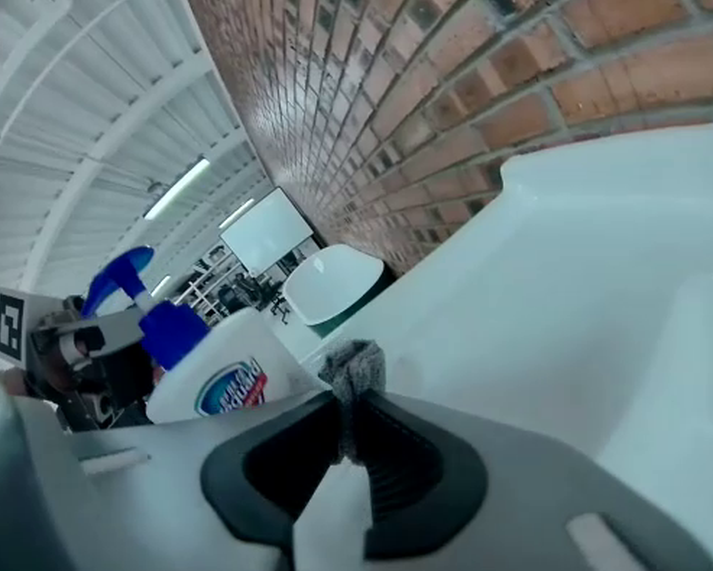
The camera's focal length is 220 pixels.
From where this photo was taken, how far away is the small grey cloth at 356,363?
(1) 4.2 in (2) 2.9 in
(1)
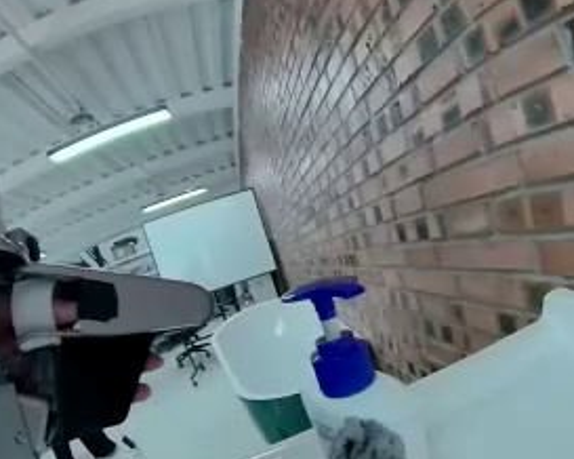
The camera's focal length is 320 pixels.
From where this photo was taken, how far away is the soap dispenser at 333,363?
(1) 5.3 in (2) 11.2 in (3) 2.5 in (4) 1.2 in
(1)
